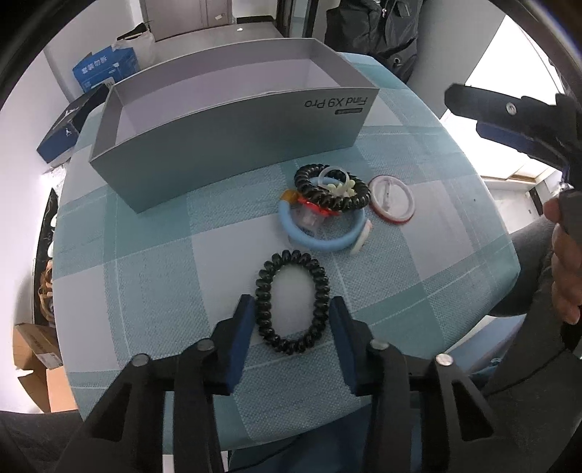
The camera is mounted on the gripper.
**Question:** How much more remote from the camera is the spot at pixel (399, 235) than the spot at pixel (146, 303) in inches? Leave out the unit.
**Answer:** 1.3

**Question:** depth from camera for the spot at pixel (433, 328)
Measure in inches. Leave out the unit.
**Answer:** 5.0

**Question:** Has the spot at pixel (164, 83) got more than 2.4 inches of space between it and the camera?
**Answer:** yep

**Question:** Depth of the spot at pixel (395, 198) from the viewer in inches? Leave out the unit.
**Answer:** 6.2

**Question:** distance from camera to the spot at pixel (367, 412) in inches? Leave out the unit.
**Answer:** 4.1

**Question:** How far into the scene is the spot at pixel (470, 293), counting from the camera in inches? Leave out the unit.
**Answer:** 5.4

